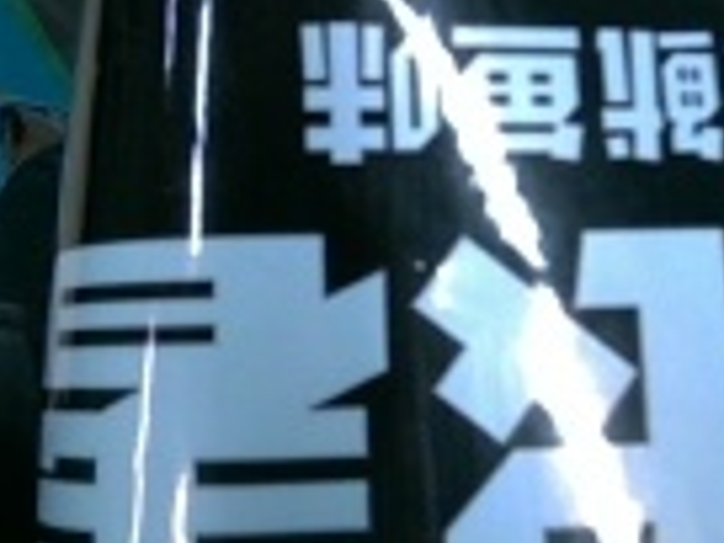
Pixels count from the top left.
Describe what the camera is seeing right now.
A close-up of a glossy black surface printed with large, pale, blocky characters, partly cut off by the frame. Bright jagged glare streaks run across it, and the image is blurry. A bit of blue-green background shows at the top left.
how far is the surface at x=492, y=322 from the point at x=487, y=146 in real life
The segment joining the point at x=487, y=146 and the surface at x=492, y=322 has a length of 9 millimeters.
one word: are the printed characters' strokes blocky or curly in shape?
blocky
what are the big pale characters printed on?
a shiny black surface
